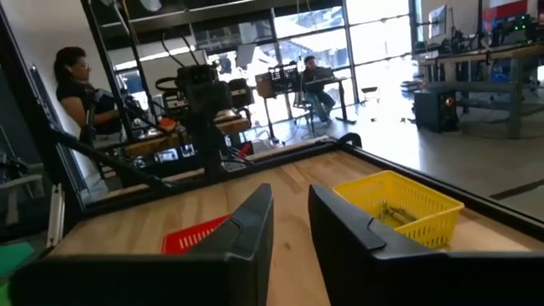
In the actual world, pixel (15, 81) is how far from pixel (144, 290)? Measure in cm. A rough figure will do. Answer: 80 centimetres
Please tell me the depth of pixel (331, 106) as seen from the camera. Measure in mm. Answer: 4496 millimetres
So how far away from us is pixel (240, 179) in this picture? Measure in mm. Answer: 744 millimetres
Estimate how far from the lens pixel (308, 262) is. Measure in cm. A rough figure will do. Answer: 38 centimetres
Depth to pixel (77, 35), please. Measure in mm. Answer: 3034 millimetres
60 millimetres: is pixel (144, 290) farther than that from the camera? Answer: no
